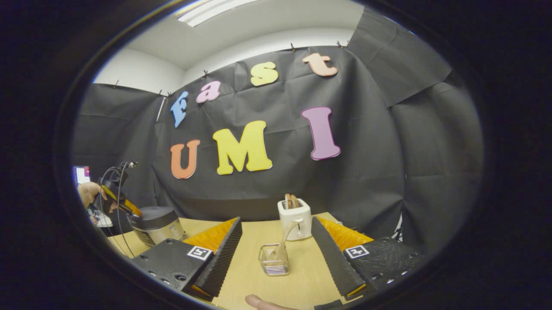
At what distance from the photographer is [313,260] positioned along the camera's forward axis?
0.33 meters

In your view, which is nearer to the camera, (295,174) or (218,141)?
(295,174)

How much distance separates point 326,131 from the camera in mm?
655

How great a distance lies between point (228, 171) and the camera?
803mm

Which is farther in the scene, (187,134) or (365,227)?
(187,134)

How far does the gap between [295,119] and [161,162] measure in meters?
1.12

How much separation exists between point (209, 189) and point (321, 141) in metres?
0.72

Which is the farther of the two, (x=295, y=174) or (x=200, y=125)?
(x=200, y=125)

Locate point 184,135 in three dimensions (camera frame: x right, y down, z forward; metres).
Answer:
(-0.690, -0.284, 0.922)

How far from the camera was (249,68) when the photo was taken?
33.19 inches

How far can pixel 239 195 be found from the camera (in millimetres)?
773

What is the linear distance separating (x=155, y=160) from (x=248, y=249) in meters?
1.16

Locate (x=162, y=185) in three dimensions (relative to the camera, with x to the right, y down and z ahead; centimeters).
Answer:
(-95.1, 17.1, 92.3)

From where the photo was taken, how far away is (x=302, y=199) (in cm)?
72.2

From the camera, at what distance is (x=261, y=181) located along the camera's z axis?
75.0cm

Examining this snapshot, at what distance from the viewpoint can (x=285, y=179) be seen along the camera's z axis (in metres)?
0.72

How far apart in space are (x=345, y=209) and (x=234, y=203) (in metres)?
0.62

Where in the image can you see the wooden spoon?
(286,234)
